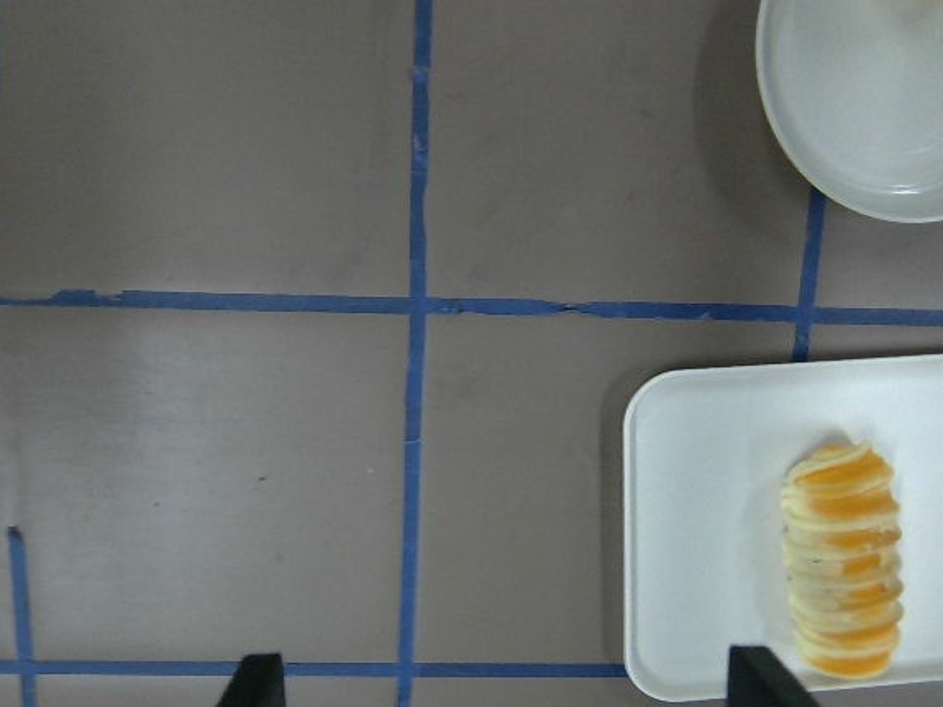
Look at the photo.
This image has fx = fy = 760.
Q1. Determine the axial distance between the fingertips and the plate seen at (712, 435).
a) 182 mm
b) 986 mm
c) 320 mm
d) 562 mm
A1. c

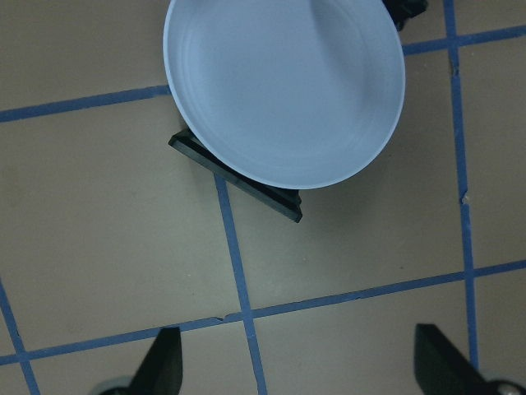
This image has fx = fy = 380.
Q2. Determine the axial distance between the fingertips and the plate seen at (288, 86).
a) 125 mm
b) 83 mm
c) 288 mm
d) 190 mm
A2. d

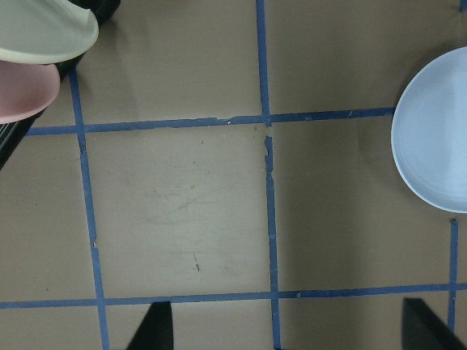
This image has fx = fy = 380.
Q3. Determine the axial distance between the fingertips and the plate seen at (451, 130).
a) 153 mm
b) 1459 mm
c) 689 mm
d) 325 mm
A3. d

